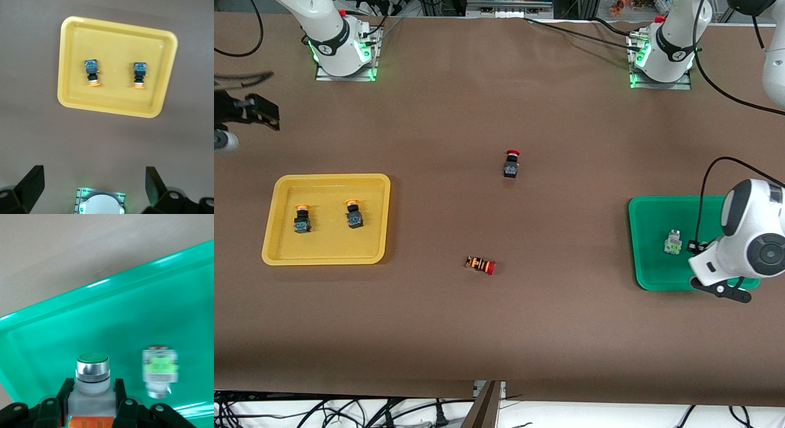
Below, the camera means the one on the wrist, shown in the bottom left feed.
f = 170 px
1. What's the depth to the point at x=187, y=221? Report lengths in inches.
Roughly 6.6in.
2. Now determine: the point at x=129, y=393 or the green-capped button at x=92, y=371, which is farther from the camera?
The point at x=129, y=393.
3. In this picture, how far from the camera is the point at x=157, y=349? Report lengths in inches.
Roughly 8.5in.
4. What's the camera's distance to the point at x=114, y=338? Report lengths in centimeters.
Roughly 22.3cm.
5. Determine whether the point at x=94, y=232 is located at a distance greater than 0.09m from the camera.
Yep.
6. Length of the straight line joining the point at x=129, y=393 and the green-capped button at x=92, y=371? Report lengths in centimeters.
Roughly 14.4cm.
